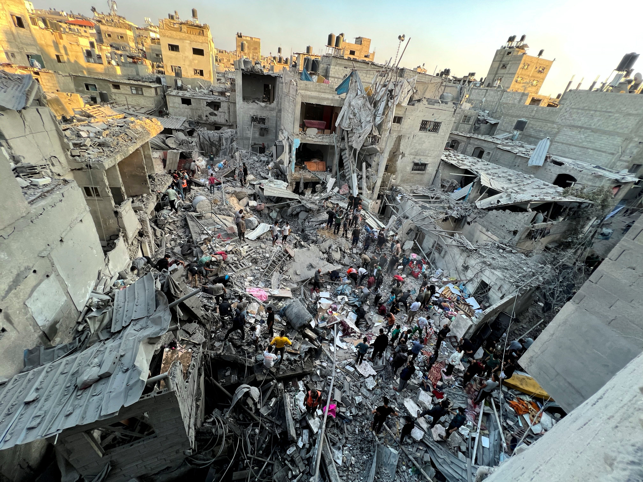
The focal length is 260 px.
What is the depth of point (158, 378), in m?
3.90
